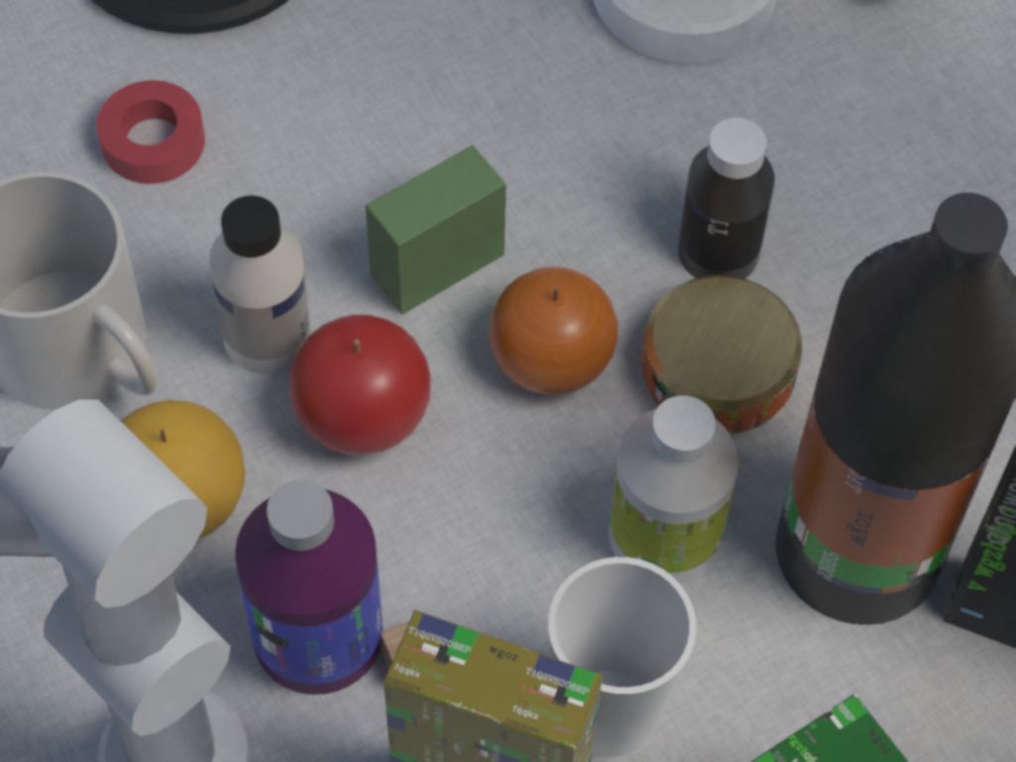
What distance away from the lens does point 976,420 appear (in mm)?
996

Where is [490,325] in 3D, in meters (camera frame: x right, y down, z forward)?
(-0.009, -0.030, 1.224)

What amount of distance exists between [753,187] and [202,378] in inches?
12.47

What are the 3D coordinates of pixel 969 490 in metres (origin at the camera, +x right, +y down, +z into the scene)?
(0.218, 0.052, 1.076)

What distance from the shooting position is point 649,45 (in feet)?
4.428

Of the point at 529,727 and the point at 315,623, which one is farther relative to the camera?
the point at 315,623

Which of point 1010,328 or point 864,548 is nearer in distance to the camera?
point 1010,328

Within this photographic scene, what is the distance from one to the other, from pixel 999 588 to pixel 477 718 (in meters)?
0.304

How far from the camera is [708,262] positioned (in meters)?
1.266

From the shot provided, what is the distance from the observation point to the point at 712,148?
3.937 ft

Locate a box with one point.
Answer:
(437,229)

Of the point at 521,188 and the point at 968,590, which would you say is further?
the point at 521,188

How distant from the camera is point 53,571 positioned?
1.191 meters

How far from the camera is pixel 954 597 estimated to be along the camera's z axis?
3.796 feet

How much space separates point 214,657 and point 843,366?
11.91 inches

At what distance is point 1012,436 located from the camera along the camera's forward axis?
1.239 metres

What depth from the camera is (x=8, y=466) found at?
34.11 inches

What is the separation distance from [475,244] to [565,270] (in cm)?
6.5
